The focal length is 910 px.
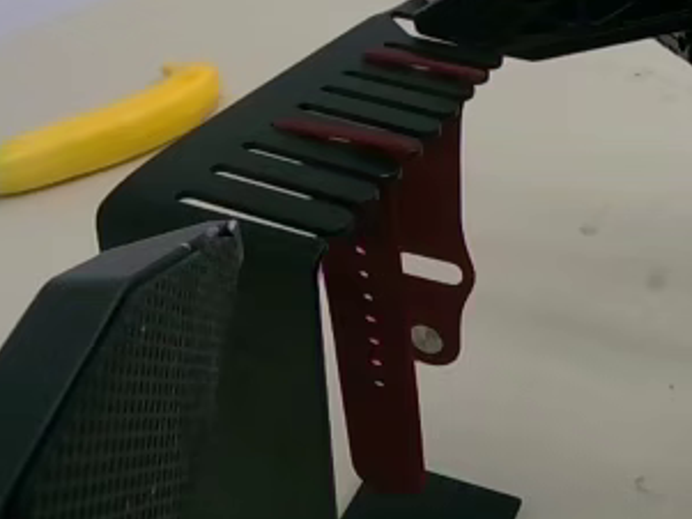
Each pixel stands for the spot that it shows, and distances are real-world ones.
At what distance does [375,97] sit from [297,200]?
4.5 centimetres

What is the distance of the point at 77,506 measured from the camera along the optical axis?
6.8 centimetres

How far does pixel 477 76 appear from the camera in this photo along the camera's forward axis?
20.1 cm

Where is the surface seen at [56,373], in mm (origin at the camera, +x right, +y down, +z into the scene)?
(-21, 8, 69)

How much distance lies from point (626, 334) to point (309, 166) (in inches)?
9.69

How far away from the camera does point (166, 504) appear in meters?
0.083

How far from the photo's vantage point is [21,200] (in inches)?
21.04

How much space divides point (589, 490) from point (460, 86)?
0.175 metres

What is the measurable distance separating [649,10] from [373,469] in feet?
0.438

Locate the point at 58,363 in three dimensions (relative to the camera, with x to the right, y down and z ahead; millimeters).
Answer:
(-21, 7, 70)

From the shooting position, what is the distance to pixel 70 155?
527mm

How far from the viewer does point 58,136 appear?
1.730ft

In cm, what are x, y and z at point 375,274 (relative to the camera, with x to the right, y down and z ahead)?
(0.6, 0.3, 20.0)

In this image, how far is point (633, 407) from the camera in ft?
1.115

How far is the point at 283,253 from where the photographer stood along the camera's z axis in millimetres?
147

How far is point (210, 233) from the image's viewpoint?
9.8cm
